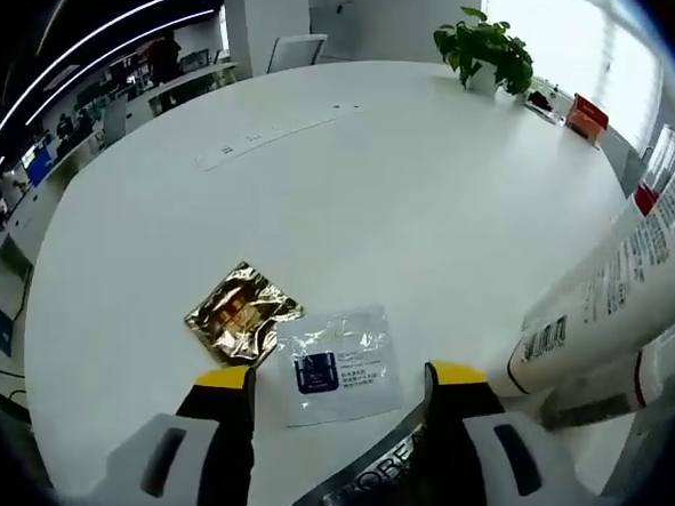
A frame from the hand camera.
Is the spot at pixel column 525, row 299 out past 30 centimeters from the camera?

No.

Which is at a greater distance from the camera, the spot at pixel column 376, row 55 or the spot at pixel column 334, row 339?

The spot at pixel column 376, row 55.

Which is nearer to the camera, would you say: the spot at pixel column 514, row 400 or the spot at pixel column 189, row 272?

The spot at pixel column 514, row 400.

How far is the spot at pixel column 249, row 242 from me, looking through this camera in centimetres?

18.3 centimeters.

